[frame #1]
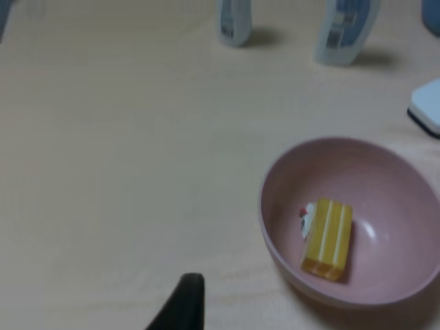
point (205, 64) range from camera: 557 millimetres
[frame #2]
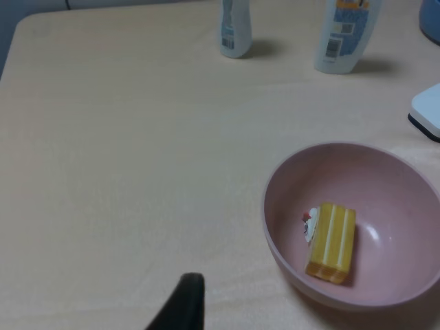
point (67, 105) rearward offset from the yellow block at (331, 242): 162 millimetres
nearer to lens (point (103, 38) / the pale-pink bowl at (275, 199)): The pale-pink bowl at (275, 199)
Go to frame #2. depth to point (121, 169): 472 millimetres
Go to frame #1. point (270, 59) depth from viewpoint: 564 millimetres
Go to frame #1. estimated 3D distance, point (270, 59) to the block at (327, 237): 285 millimetres
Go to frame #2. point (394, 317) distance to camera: 367 millimetres
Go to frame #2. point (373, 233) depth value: 403 millimetres
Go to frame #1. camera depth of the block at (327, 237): 373 millimetres
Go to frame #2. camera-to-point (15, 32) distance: 636 millimetres
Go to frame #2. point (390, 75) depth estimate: 559 millimetres
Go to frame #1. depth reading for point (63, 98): 520 millimetres
